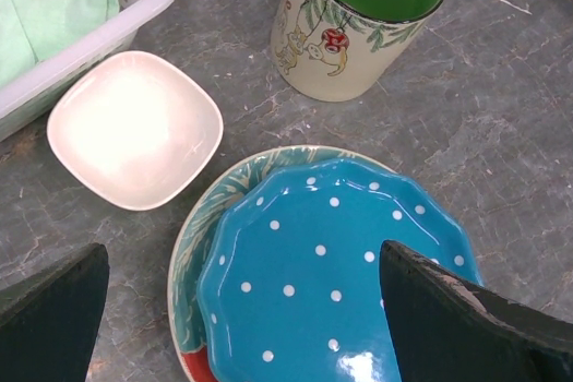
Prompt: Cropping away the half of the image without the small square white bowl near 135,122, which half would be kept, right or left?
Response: left

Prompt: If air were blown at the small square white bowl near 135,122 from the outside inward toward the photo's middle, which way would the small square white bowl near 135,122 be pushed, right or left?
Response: right

